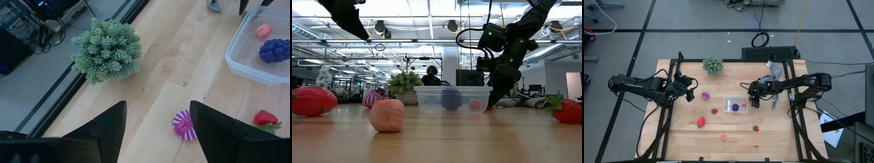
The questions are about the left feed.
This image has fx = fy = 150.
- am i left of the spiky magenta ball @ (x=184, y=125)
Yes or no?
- yes
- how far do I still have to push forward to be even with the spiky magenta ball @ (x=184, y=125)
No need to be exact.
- Approximately 12 centimeters.
